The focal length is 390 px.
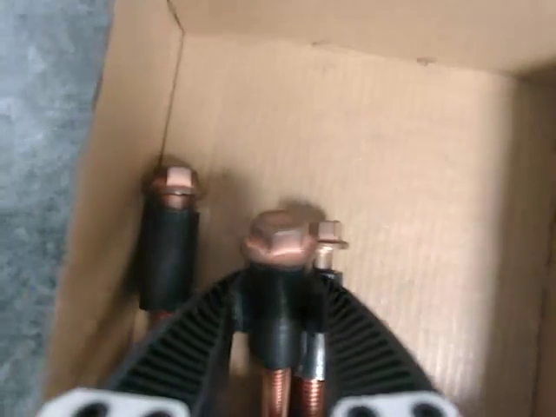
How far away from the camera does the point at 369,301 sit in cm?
14.3

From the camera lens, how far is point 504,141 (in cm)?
14.7

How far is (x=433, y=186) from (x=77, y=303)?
0.402 ft

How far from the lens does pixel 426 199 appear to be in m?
0.146

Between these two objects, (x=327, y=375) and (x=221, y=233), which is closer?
(x=327, y=375)

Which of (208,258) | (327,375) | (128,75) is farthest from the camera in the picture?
(208,258)

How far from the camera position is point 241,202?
0.147 metres

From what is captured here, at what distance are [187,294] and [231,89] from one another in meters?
0.078

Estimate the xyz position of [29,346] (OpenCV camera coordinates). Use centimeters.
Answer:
(-9.5, 5.0, 14.4)

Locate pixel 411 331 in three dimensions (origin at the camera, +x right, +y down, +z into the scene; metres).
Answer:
(0.044, 0.044, 0.142)

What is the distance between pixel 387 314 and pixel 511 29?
0.335 feet

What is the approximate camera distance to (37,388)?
0.142 m

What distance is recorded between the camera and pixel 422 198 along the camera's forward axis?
0.146 meters

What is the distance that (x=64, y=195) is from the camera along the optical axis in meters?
0.149

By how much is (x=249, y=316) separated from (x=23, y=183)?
0.341ft

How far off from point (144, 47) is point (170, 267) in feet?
0.229

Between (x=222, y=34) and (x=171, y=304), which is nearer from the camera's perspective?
(x=171, y=304)

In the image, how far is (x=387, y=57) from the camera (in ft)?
0.493

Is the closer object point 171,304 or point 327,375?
point 327,375

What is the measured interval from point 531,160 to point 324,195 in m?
0.078

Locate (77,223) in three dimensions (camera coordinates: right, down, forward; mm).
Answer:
(-54, 4, 100)

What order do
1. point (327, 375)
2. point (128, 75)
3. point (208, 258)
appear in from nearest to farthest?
point (327, 375) → point (128, 75) → point (208, 258)

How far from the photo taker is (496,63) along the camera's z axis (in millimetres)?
143
